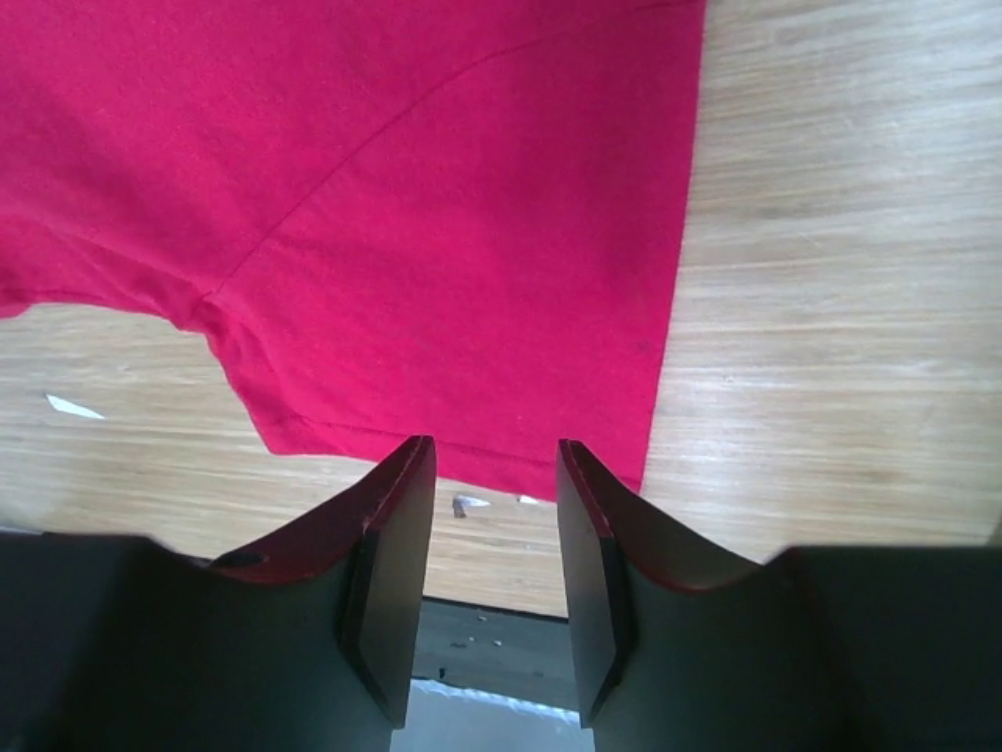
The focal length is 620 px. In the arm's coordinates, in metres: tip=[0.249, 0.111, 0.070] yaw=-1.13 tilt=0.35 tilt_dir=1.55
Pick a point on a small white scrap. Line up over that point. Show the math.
Small white scrap: at (64, 406)
Spot straight below the gripper: (553, 317)
Gap right in the image ≈ -0.268 m
Gap up in the image ≈ -0.121 m
Image right, in the arm's axes = (cos(yaw), sin(yaw)) = (cos(-1.13), sin(-1.13)) = (0.427, -0.904)
Image up, in the arm's axes = (-sin(yaw), cos(yaw)) = (0.904, 0.427)
Move = gap right × image right + gap up × image up = -0.268 × (0.427, -0.904) + (-0.121) × (0.904, 0.427) = (-0.224, 0.191) m
Target = tip + move = (0.249, 0.111) + (-0.224, 0.191) = (0.025, 0.302) m
Length of the move = √((-0.224)² + 0.191²) = 0.294 m
Already lined up (within 0.02 m)? 0.294 ≥ 0.02, so no
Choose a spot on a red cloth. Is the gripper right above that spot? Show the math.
Red cloth: at (409, 207)
Spot straight below the gripper: (553, 317)
Gap right in the image ≈ -0.044 m
Gap up in the image ≈ 0.031 m
Image right, in the arm's axes = (cos(yaw), sin(yaw)) = (cos(-1.13), sin(-1.13)) = (0.427, -0.904)
Image up, in the arm's axes = (-sin(yaw), cos(yaw)) = (0.904, 0.427)
Move = gap right × image right + gap up × image up = -0.044 × (0.427, -0.904) + 0.031 × (0.904, 0.427) = (0.009, 0.053) m
Target = tip + move = (0.249, 0.111) + (0.009, 0.053) = (0.258, 0.164) m
Length of the move = √(0.009² + 0.053²) = 0.054 m
Lined up (within 0.02 m)? 0.054 ≥ 0.02, so no
